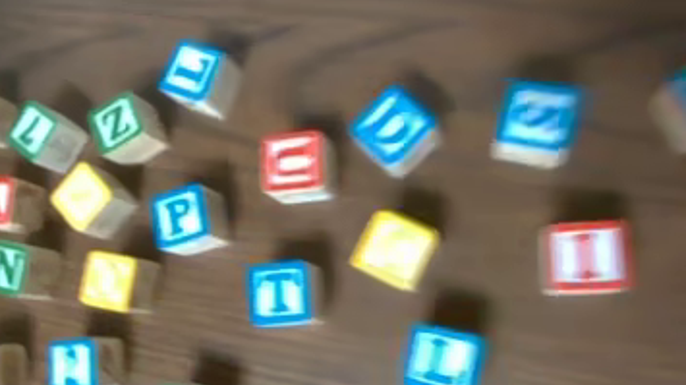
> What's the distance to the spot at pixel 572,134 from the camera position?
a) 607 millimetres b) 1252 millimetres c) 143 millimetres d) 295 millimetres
d
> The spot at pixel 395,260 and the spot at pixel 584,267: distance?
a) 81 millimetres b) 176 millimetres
a
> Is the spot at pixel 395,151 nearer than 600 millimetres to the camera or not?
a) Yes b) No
a
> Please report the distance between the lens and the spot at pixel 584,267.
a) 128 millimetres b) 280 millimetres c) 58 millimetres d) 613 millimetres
b
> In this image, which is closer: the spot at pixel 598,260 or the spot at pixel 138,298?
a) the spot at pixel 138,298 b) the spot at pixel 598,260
b
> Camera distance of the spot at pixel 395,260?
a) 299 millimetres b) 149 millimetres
a
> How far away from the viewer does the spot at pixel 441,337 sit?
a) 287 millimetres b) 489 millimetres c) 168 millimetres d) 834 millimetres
a
